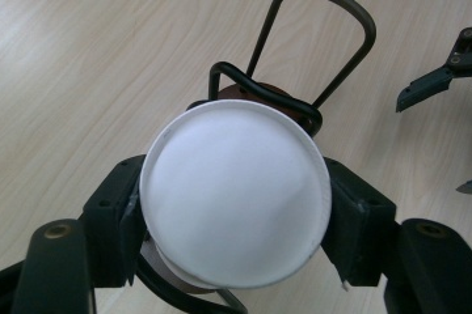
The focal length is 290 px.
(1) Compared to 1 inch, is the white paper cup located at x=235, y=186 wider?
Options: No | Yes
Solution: Yes
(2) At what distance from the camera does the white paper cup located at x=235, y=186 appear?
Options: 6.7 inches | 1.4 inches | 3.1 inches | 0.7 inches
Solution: 3.1 inches
